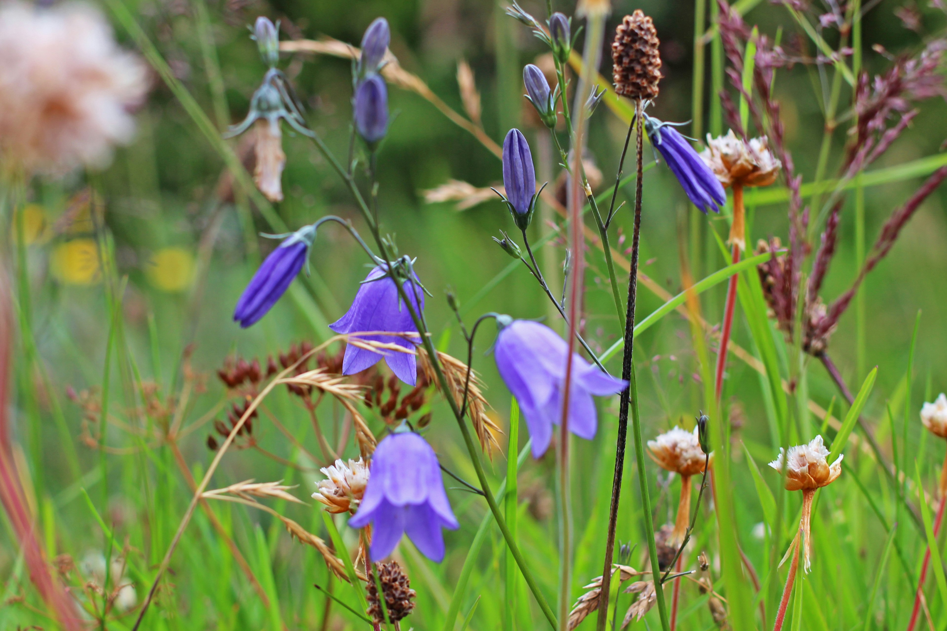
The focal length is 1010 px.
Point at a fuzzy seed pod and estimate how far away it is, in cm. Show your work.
Location: (636, 58)
Edge pixels: (635, 9), (637, 97)
Size in pixels = √((637 − 635)² + (97 − 9)²) = 88 px
Actual size ≈ 1.5 cm
Depth = focal length × actual size / size in pixels = 1010 × 1.5 / 88 = 17.2 cm
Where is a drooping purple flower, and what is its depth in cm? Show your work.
Location: (546, 379)
Edge pixels: (504, 326), (594, 435)
Size in pixels = √((594 − 504)² + (435 − 326)²) = 141 px
Actual size ≈ 2.1 cm
Depth = focal length × actual size / size in pixels = 1010 × 2.1 / 141 = 15.0 cm
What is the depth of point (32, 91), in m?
0.18
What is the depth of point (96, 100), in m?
0.19
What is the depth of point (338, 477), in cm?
17.8
